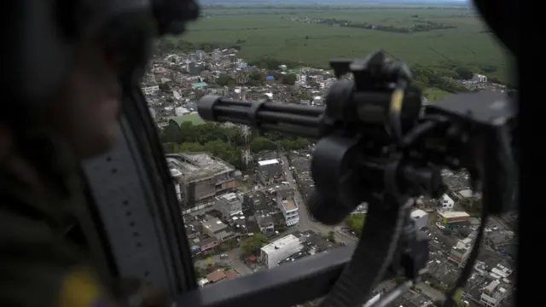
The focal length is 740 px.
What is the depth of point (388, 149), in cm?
232.4
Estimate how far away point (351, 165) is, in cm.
234.3
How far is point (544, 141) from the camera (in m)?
1.596
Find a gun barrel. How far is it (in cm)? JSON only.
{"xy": [264, 115], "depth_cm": 262.4}
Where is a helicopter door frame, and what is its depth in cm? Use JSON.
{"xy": [141, 205], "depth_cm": 284.1}
